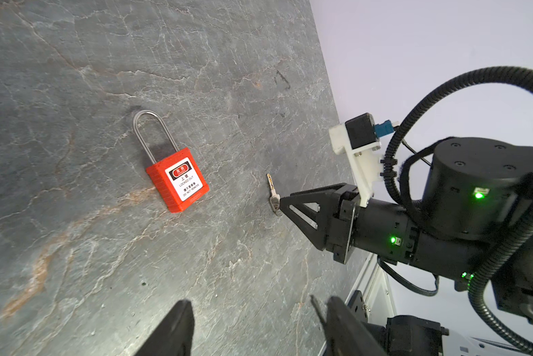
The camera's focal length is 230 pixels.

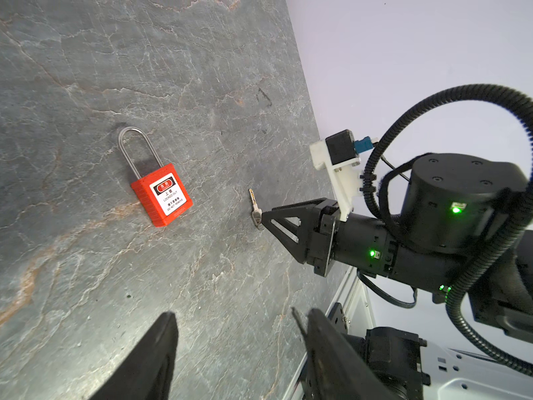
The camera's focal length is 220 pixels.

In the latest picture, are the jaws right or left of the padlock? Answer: Right.
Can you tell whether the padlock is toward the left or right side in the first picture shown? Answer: Left.
